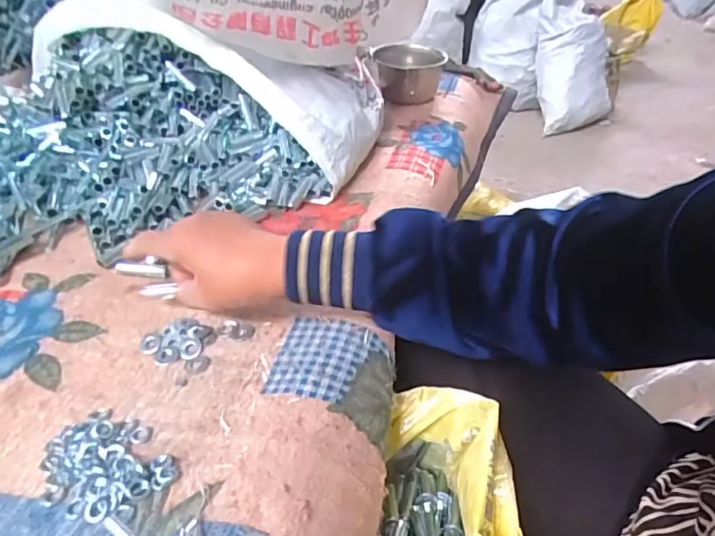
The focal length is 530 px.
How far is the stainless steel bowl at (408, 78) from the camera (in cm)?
88.3
